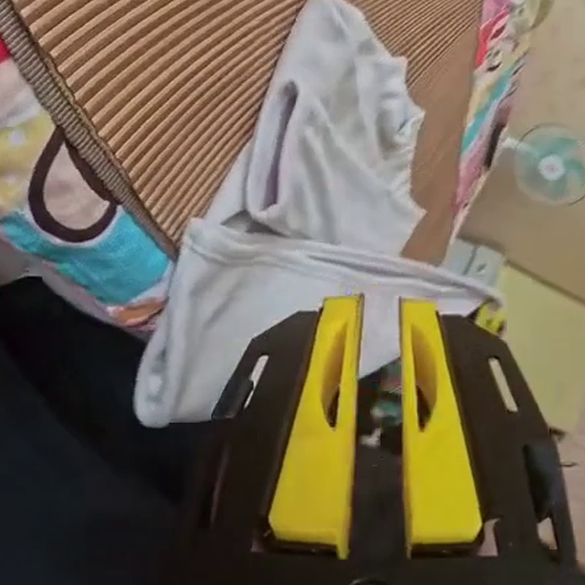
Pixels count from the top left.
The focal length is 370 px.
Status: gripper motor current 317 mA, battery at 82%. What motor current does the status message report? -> The gripper motor current is reported as 317 mA.
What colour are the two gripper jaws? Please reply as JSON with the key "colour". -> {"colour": "yellow"}
Is the gap between the camera and the surface at column 538, row 36 smaller than 2 m? Return JSON. -> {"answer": true}
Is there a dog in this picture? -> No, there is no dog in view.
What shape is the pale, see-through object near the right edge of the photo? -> It is round, like a disc.
quick q: the spot at column 552, row 164 farther from cam than the surface at column 101, row 136? Return JSON. -> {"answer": true}
